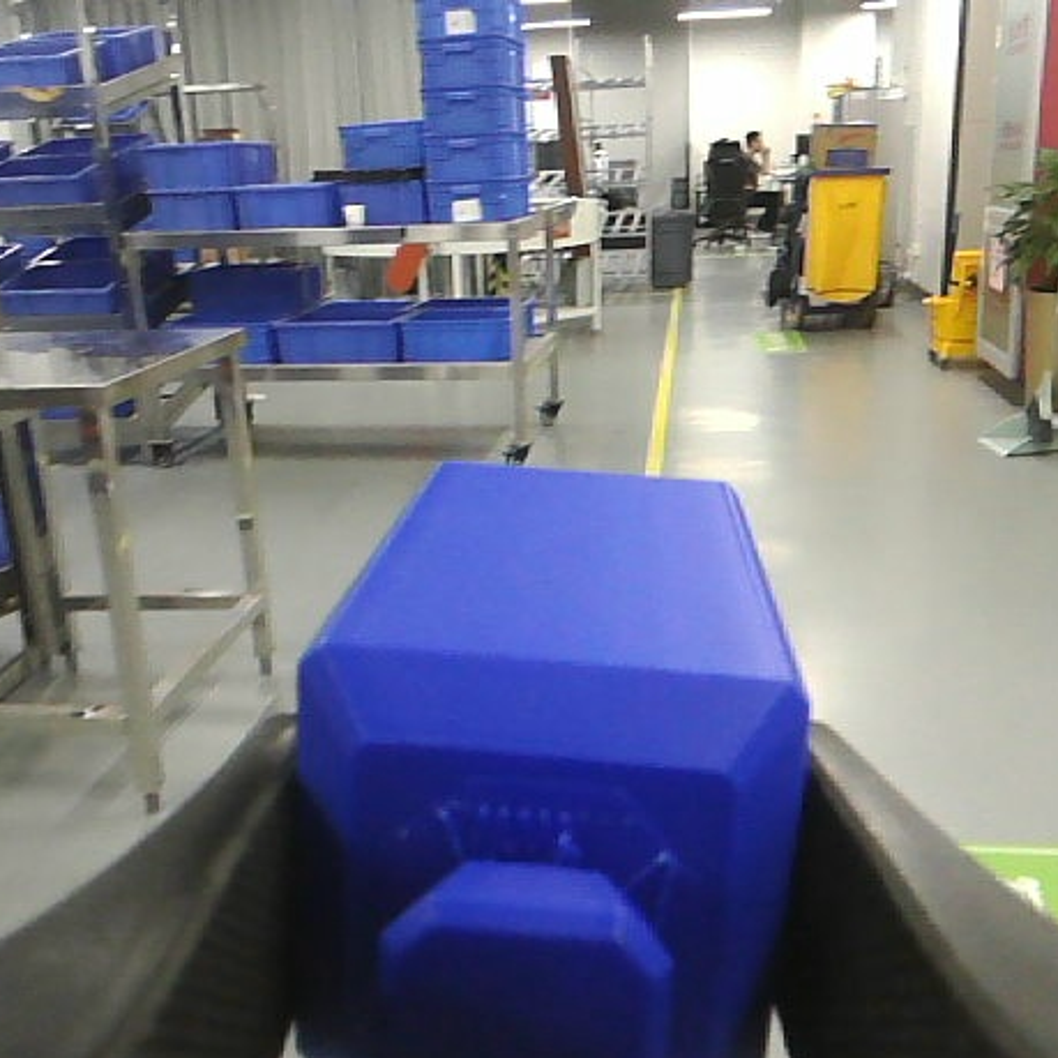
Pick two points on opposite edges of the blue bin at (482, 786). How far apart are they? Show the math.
Physical size ~ 4.4 cm
Edges: (295, 777), (801, 803)
Size in the image = sqrt((801 - 295)**2 + (803 - 777)**2) = 507 px
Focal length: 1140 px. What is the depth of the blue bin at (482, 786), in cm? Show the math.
Depth = focal length * physical size / size in the image = 1140 * 4.4 / 507 = 9.9 cm
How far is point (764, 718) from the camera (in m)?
0.093
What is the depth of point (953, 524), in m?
3.404
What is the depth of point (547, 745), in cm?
9.3
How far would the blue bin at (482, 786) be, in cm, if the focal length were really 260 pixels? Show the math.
Depth = focal length * physical size / size in the image = 260 * 4.4 / 507 = 2.3 cm
